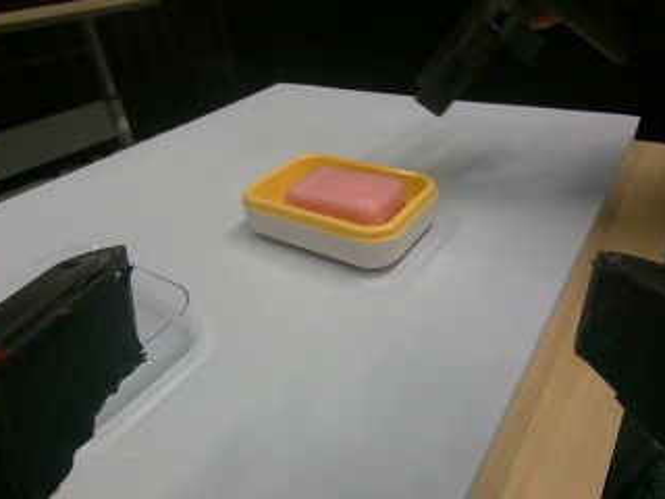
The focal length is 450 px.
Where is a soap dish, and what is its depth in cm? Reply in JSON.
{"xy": [366, 246], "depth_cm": 28.7}
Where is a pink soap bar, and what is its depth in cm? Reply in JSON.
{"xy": [360, 198], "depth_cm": 30.5}
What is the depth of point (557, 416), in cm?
20.6
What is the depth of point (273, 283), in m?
0.305
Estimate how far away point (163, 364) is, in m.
0.253
